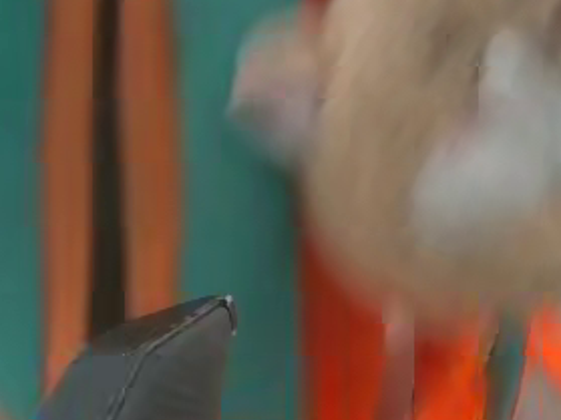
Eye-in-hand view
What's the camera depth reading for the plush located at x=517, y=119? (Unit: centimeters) 12.1 cm
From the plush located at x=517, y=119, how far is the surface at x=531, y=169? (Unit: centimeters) 0.8 cm
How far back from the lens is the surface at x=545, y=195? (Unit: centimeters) 12.3 cm
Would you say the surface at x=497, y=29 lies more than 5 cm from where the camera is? yes
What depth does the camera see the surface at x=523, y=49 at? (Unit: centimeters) 12.2 cm
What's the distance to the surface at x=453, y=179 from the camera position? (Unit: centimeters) 12.3 cm
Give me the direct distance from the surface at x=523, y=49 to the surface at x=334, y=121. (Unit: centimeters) 3.2 cm
